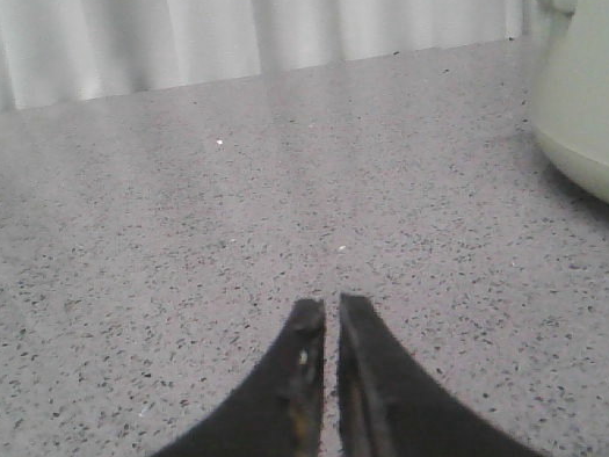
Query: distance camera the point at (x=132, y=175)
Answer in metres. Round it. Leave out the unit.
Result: 0.43
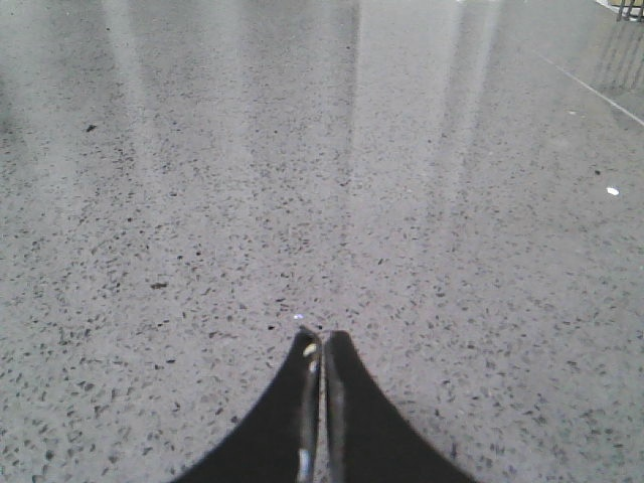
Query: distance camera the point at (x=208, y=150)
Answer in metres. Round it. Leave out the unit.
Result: 0.28
